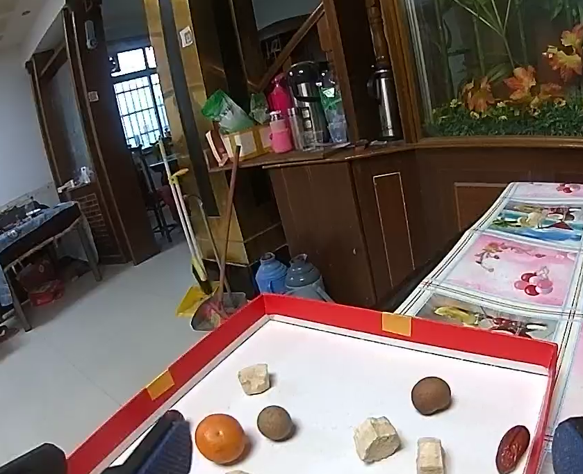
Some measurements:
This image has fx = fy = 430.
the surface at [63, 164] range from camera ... 428 cm
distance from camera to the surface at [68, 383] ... 198 cm
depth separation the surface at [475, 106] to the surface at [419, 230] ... 24 cm
